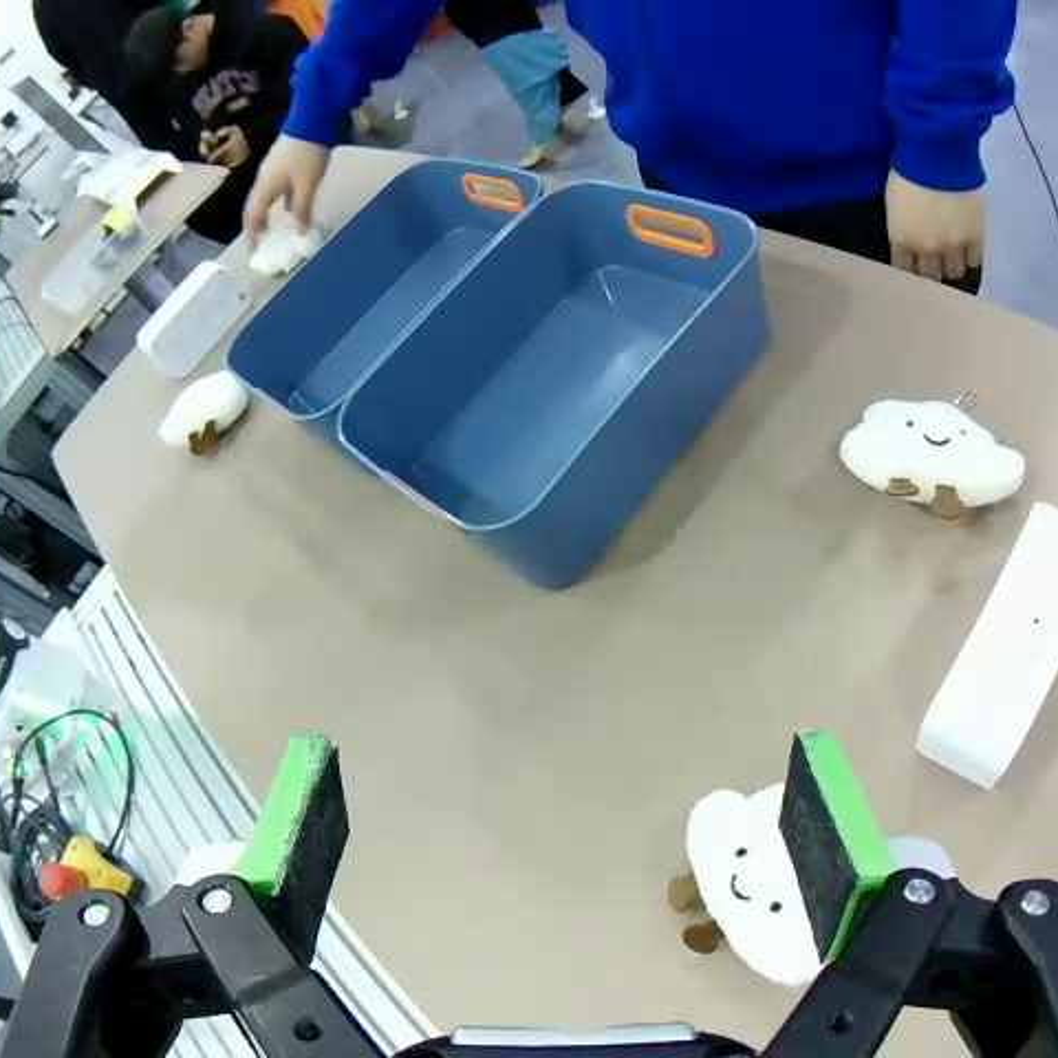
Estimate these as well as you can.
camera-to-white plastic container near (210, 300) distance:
84.2 cm.
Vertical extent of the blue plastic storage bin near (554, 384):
9.7 cm.
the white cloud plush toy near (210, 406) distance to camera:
74.2 cm.
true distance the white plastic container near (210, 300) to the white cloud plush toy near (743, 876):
81.2 cm.
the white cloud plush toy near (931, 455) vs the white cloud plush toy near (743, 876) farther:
The white cloud plush toy near (931, 455).
